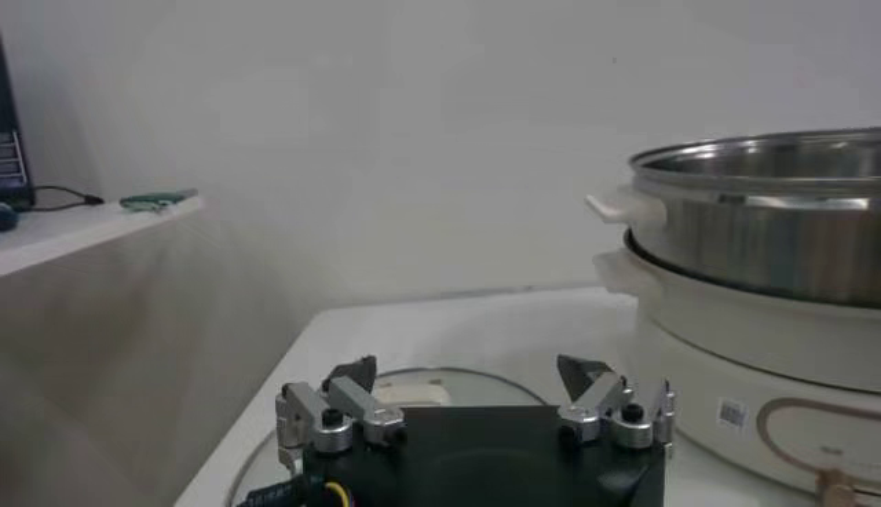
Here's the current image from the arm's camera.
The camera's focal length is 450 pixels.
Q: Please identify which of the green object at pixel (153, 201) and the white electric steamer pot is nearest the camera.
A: The white electric steamer pot.
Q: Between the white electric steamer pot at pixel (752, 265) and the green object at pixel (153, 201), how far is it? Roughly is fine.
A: 58 centimetres.
